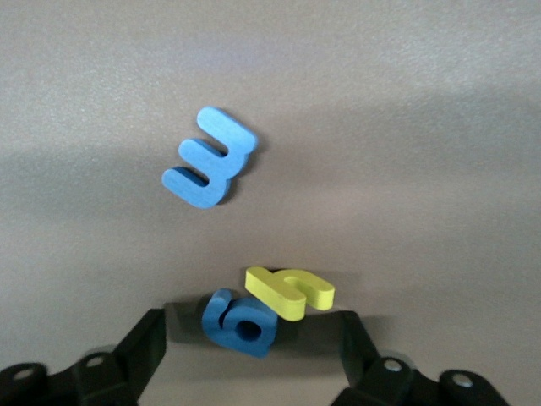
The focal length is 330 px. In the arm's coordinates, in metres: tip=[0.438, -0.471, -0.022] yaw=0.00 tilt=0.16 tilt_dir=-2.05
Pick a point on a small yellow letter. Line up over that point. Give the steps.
Small yellow letter: at (286, 291)
Going straight down, the gripper lands at: (252, 330)
Error right in the image ~ 0.019 m
Error up in the image ~ 0.040 m
Image right, in the arm's axes = (cos(yaw), sin(yaw)) = (cos(0.00), sin(0.00)) = (1.000, 0.000)
Image up, in the arm's axes = (-sin(yaw), cos(yaw)) = (0.000, 1.000)
Move = error right * image right + error up * image up = 0.019 * (1.000, 0.000) + 0.040 * (0.000, 1.000) = (0.019, 0.040) m
New position = tip + move = (0.438, -0.471) + (0.019, 0.040) = (0.457, -0.431) m
Length of the move = sqrt(0.019**2 + 0.040**2) = 0.044 m
Already lined up (within 0.02 m)? 0.044 >= 0.02, so no
